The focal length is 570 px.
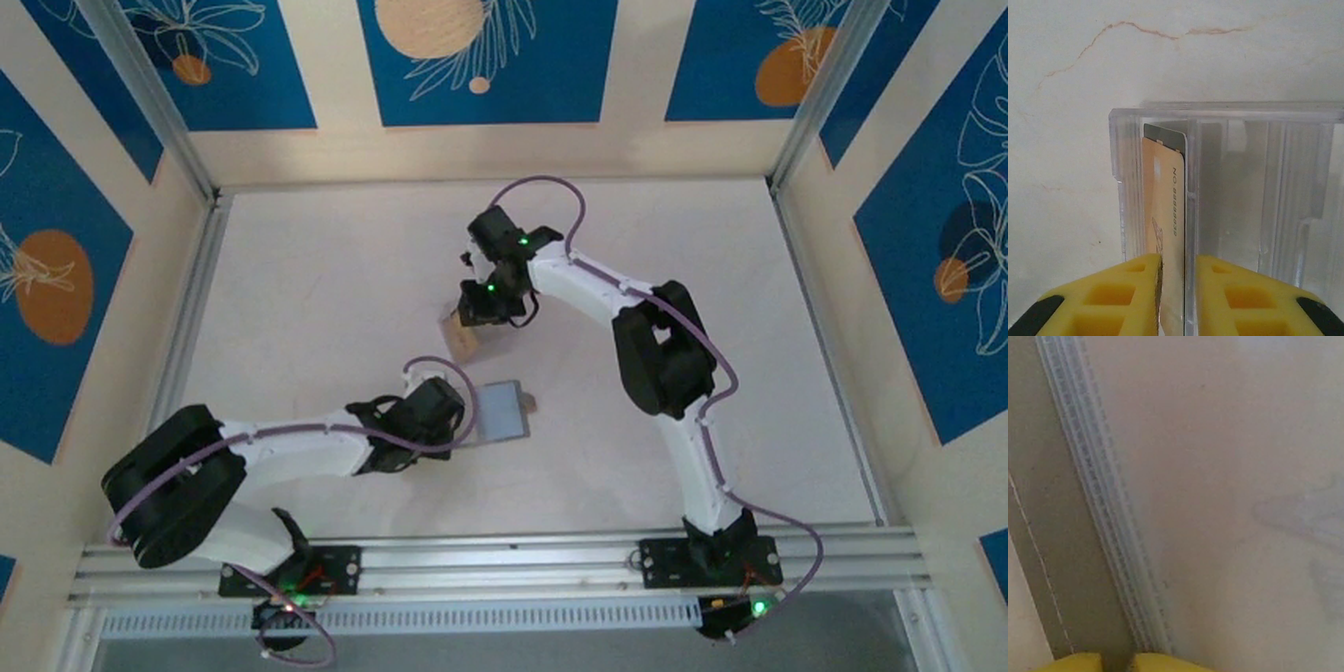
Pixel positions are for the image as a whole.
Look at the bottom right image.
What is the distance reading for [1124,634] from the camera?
0.099 meters

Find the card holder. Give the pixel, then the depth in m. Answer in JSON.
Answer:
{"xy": [1023, 470], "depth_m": 0.094}

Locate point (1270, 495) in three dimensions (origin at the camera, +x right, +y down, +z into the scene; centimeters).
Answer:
(1.5, -0.1, 9.2)

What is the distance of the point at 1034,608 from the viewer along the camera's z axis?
0.095 metres

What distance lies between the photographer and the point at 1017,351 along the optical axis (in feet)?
0.307

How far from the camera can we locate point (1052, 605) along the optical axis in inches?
3.77

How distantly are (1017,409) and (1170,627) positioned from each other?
4.4 cm

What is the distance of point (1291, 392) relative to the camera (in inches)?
3.59

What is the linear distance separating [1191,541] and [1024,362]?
41 mm

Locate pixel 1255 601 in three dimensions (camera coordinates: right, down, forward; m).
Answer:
(0.012, 0.015, 0.094)

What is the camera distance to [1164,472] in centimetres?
8.9

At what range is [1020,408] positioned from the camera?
9.3cm

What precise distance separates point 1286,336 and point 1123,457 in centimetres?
3.2

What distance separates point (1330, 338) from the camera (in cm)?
9.2
